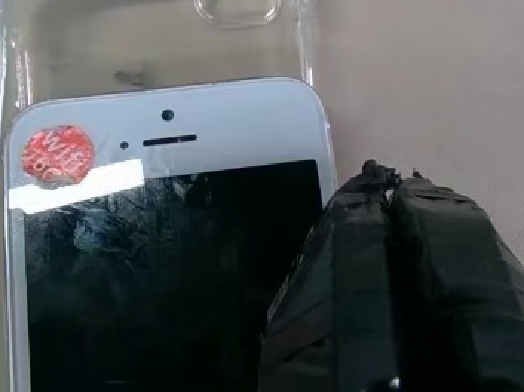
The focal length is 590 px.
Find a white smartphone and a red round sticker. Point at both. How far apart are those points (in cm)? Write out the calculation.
White smartphone: at (162, 213), depth ≈ 9.6 cm
Red round sticker: at (60, 153), depth ≈ 9.5 cm
Gap in the image plane ≈ 1.9 cm
Depth gap = 9.6 − 9.5 = 0.1 cm
Distance = √(gap in the image plane² + depth gap²) = √(1.9² + 0.1²) = 1.9 cm
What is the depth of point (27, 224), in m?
0.09
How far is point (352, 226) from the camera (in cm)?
7.9
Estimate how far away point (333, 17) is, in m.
0.11
